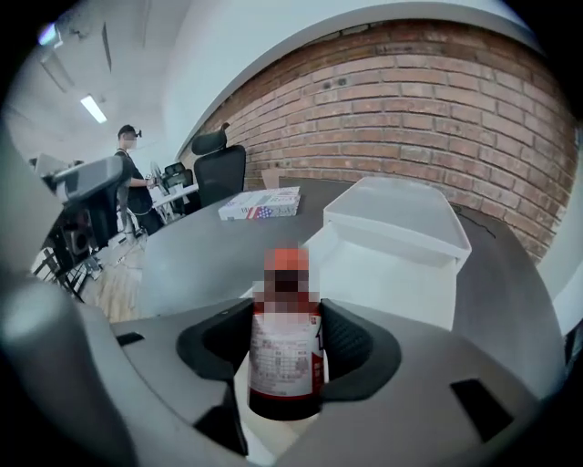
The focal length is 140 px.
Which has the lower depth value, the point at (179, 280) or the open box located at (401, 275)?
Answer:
The open box located at (401, 275).
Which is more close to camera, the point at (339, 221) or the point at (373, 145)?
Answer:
The point at (339, 221).
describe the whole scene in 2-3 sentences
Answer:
A wide-angle view shows a gripper holding a labelled bottle, its top pixelated, above a dark grey table. An open white container and a flat white box with printed markings are on the table, with a brick wall behind. On the left, a person in dark clothes and a cap stands near a desk and a black office chair.
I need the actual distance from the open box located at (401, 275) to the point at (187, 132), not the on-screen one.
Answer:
241.5 cm.
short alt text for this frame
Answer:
Gripper holding a labelled bottle
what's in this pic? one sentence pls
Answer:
A gripper holds a small dark bottle with a printed label over a grey table, with an open white container behind it.
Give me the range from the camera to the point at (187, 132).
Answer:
136.2 cm.
